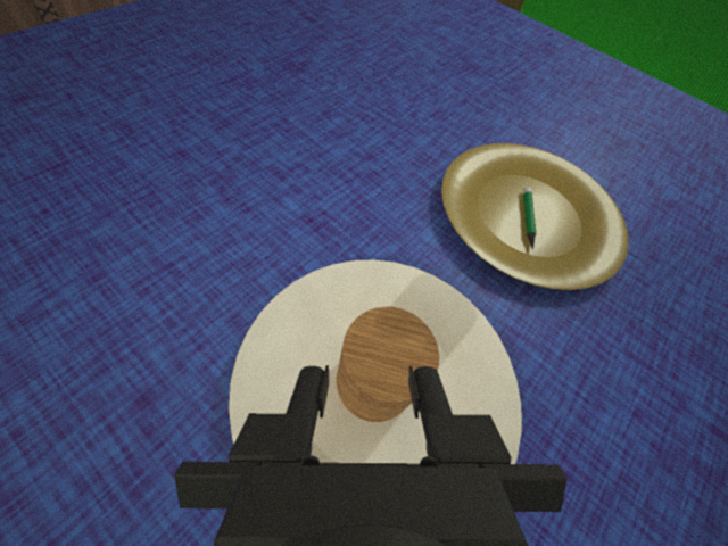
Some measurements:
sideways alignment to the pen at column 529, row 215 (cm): 18 right
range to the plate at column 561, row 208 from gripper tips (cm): 36
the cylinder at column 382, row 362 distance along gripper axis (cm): 5
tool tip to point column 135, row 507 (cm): 19
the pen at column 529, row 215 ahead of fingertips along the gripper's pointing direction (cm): 25
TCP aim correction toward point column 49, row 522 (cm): 20 left, then 12 down
